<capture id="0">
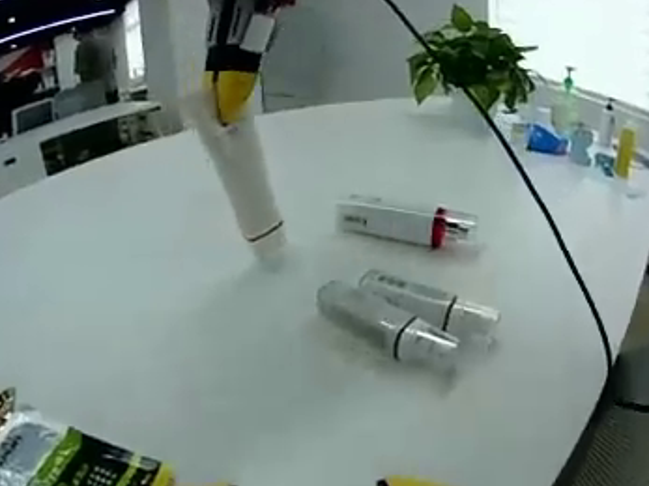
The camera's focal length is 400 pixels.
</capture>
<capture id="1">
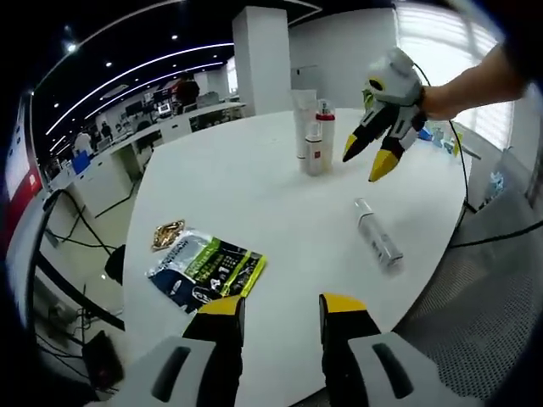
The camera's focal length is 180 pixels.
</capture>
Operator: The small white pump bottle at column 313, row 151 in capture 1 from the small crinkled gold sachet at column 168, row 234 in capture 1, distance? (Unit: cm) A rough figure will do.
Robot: about 32 cm
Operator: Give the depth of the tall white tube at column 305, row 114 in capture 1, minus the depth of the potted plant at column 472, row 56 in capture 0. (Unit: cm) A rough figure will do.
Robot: -62 cm
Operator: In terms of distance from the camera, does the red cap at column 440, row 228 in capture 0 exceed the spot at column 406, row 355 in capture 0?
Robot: yes
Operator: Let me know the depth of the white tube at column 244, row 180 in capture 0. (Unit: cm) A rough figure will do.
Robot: about 35 cm
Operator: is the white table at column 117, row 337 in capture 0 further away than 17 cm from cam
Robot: yes
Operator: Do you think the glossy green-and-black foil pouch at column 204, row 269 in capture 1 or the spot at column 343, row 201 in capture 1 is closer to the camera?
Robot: the glossy green-and-black foil pouch at column 204, row 269 in capture 1
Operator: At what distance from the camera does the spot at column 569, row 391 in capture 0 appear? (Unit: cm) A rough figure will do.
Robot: about 24 cm
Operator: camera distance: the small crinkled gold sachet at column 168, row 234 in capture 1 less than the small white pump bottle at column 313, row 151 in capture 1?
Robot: yes
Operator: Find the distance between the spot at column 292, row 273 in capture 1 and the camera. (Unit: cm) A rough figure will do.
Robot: about 21 cm
